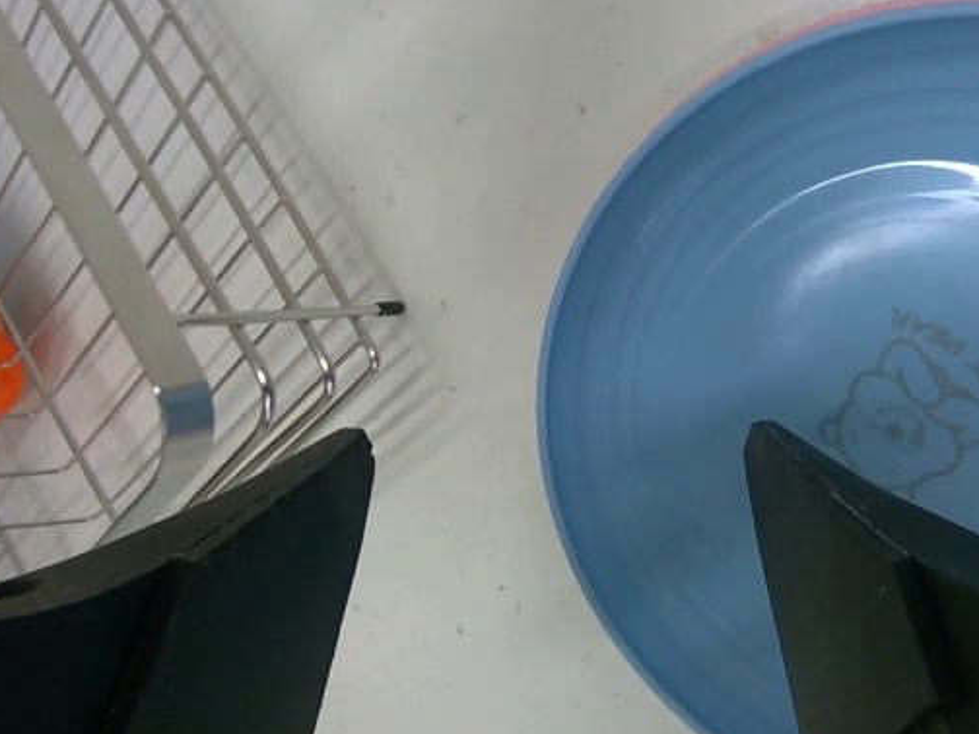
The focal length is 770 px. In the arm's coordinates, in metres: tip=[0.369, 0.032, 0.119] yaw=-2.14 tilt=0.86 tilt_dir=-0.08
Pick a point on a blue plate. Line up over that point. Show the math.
Blue plate: pixel (911, 243)
Where the gripper would land: (695, 377)
Offset right in the image ~ 0.054 m
Offset up in the image ~ 0.037 m
Image right, in the arm's axes = (cos(yaw), sin(yaw)) = (cos(-2.14), sin(-2.14)) = (-0.539, -0.842)
Image up, in the arm's axes = (-sin(yaw), cos(yaw)) = (0.842, -0.539)
Move = offset right * image right + offset up * image up = 0.054 * (-0.539, -0.842) + 0.037 * (0.842, -0.539) = (0.002, -0.065) m
Target = tip + move = (0.369, 0.032) + (0.002, -0.065) = (0.371, -0.033) m
Length of the move = sqrt(0.002**2 + (-0.065)**2) = 0.065 m
Lined up already (within 0.02 m)? 0.065 >= 0.02, so no
